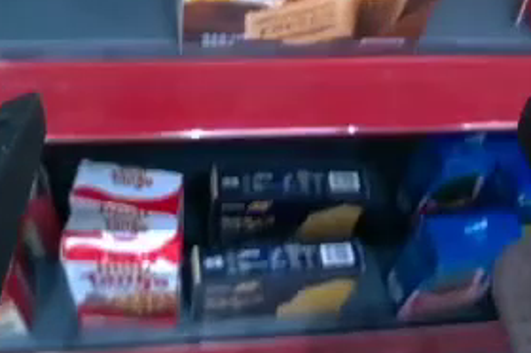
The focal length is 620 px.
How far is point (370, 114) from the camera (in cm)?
31.8
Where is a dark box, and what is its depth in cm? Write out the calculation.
Location: (292, 279)
Edges: (194, 282), (359, 277)
Size in pixels = sqrt((359 - 194)**2 + (282 - 277)**2) = 165 px
True size ~ 16.0 cm
Distance = focal length * true size / size in pixels = 620 * 16.0 / 165 = 60.1 cm
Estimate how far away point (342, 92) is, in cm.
31.0
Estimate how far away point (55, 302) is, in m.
0.634
